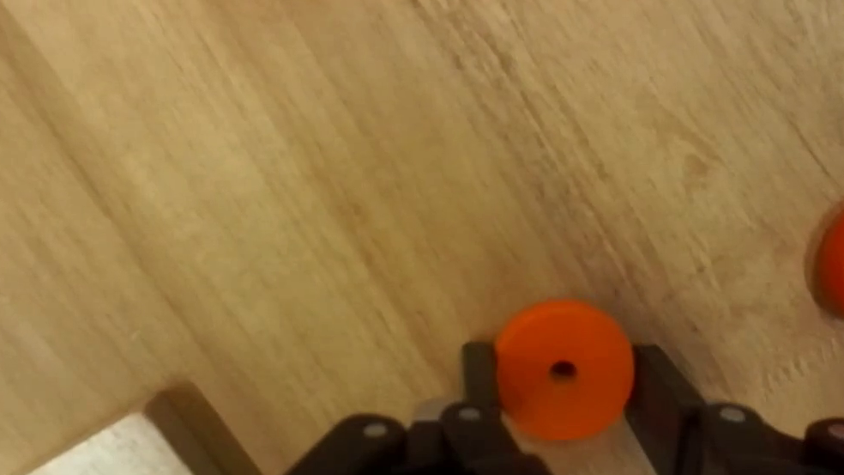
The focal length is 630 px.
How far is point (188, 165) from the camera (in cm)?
15.1
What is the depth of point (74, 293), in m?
0.159
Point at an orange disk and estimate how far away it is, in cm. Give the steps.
Location: (563, 344)
Edge pixels: (561, 301), (569, 438)
Span in pixels = sqrt((569 - 561)**2 + (438 - 301)**2) = 137 px
Real span ~ 3.4 cm
Depth = focal length * real span / span in pixels = 630 * 3.4 / 137 = 15.6 cm
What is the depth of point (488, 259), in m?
0.159
